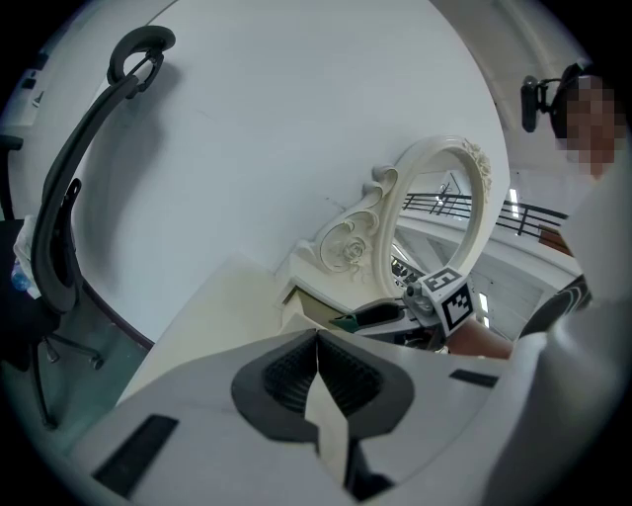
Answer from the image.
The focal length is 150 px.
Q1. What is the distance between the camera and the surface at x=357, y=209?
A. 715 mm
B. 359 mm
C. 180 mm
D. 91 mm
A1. B

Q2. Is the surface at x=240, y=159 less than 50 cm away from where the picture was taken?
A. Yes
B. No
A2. A

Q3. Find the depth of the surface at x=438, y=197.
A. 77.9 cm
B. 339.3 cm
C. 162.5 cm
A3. B

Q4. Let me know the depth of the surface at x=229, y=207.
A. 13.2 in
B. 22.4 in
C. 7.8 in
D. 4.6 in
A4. A

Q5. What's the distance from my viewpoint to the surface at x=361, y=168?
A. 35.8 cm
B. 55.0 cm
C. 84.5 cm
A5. A

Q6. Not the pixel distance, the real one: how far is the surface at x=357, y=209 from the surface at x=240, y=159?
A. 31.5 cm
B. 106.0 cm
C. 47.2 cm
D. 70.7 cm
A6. A

